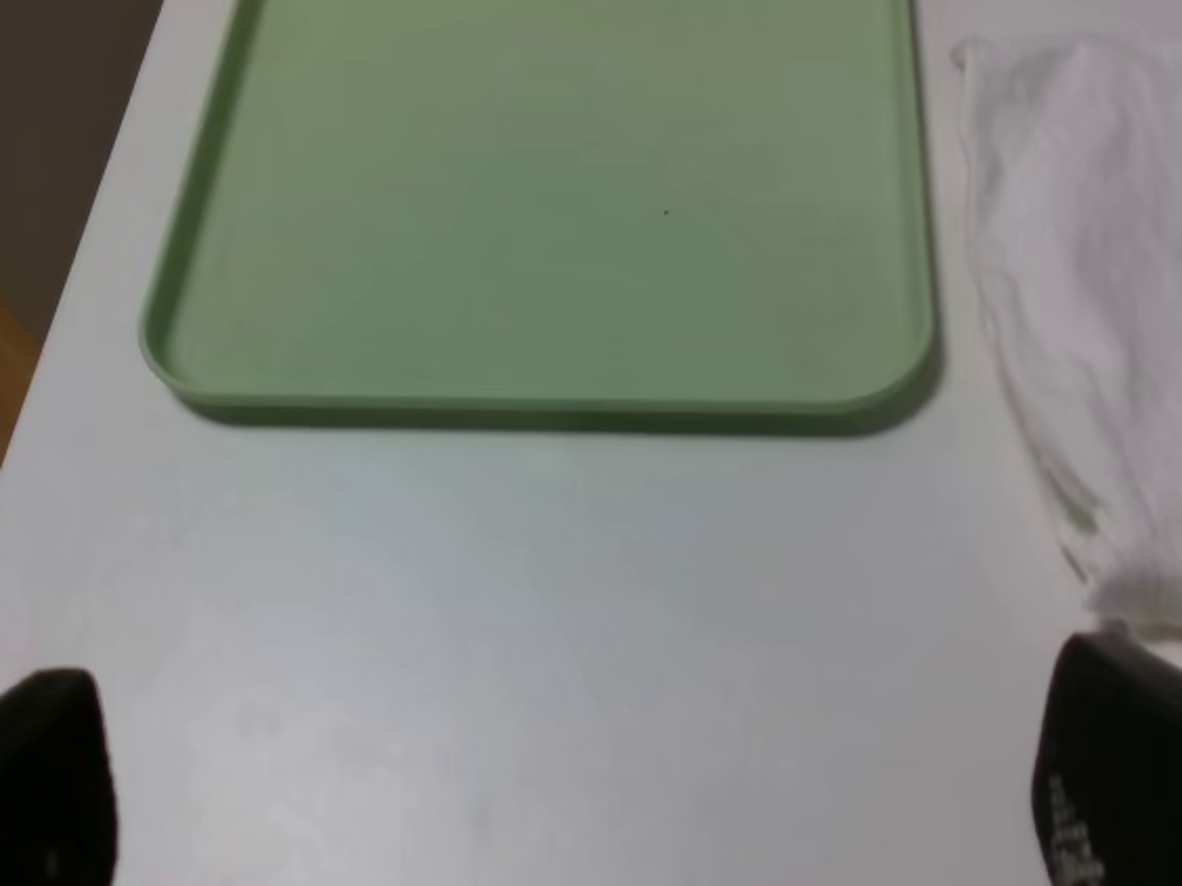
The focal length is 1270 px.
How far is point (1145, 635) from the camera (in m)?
0.331
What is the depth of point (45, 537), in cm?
39.6
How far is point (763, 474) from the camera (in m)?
0.376
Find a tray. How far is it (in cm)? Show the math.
Position in the image: (554, 179)
Opposite edges: (187, 180), (923, 180)
Apparent span = 923 - 187 = 736 px
Real span ≈ 25.5 cm
Distance from the camera = focal length · real span / apparent span = 1270 · 25.5 / 736 = 44.0 cm
